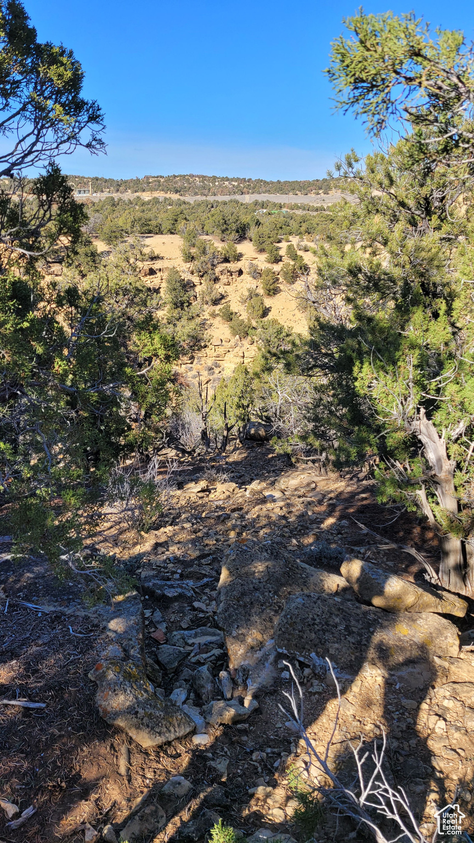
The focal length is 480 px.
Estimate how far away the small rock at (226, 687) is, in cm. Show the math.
Edge pixels: (223, 670), (229, 700)
Actual span ≈ 22.1 cm
Apparent span = √((229 − 223)² + (700 − 670)²) = 31 px
Distance = focal length × actual span ÷ apparent span = 480 × 22.1 ÷ 31 = 342.2 cm
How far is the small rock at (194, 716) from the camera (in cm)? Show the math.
Edge pixels: (186, 704), (203, 732)
Actual span ≈ 21.8 cm
Apparent span = √((203 − 186)² + (732 − 704)²) = 33 px
Distance = focal length × actual span ÷ apparent span = 480 × 21.8 ÷ 33 = 317.1 cm
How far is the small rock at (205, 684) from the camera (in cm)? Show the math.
Edge pixels: (196, 669), (213, 699)
Actual span ≈ 24.9 cm
Apparent span = √((213 − 196)² + (699 − 669)²) = 34 px
Distance = focal length × actual span ÷ apparent span = 480 × 24.9 ÷ 34 = 351.5 cm
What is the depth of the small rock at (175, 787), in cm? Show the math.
Edge pixels: (182, 776), (167, 794)
Actual span ≈ 12.8 cm
Apparent span = √((182 − 167)² + (794 − 776)²) = 23 px
Distance = focal length × actual span ÷ apparent span = 480 × 12.8 ÷ 23 = 267.1 cm
